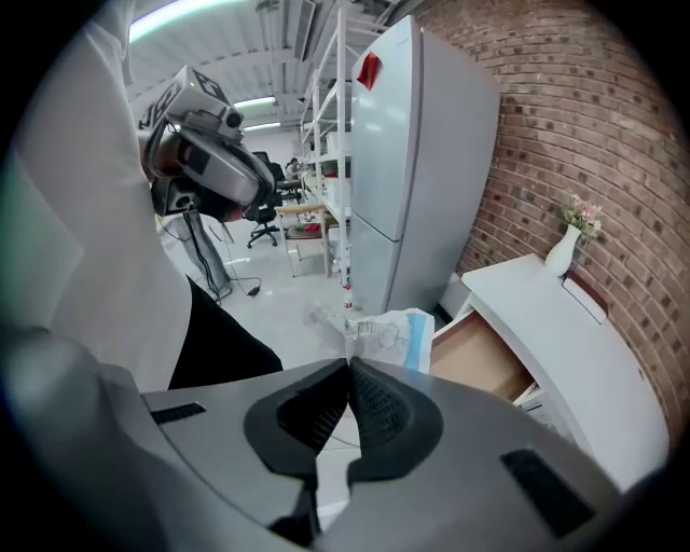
Judging by eye, pixel x=445, y=305 is 118.2 cm from the camera.
distance from the open drawer @ x=479, y=355 to pixel x=380, y=211 is roughly 71.7 cm
From the camera, the open drawer @ x=479, y=355 is more distant than pixel x=231, y=181 by 34.0 cm.
distance from pixel x=266, y=242 to pixel x=487, y=273 is roughly 252.7 cm
The actual distance between pixel x=231, y=181 and pixel x=306, y=339 is close to 114.9 cm.
